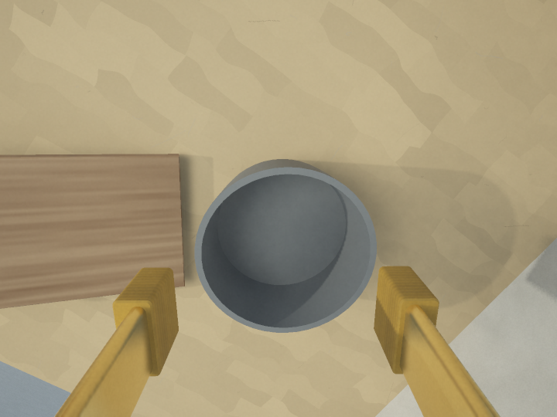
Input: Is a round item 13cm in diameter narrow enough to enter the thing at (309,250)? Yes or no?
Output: No.
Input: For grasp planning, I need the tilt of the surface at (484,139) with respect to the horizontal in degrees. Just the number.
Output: 0
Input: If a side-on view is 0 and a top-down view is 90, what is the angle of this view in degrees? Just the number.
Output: 71
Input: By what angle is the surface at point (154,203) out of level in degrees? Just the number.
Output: 16
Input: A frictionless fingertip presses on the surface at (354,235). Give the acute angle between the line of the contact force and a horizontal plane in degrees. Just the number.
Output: 6
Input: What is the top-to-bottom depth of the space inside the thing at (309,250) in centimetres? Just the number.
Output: 3
